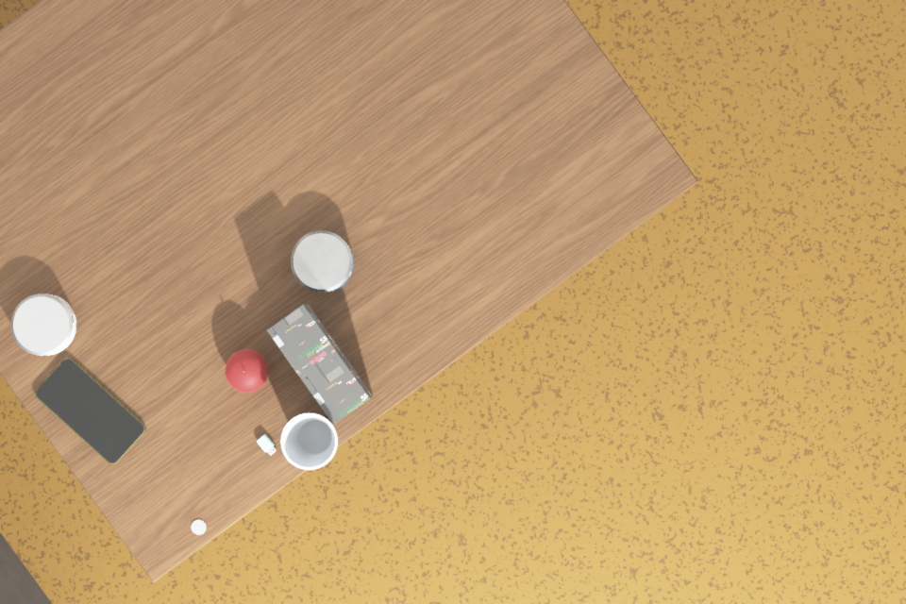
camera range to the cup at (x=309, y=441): 2.6 m
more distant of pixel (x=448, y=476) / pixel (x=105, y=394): Pixel (x=448, y=476)
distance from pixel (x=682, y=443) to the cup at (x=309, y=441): 0.9 m
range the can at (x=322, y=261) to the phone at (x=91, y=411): 0.4 m
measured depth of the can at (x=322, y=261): 2.6 m
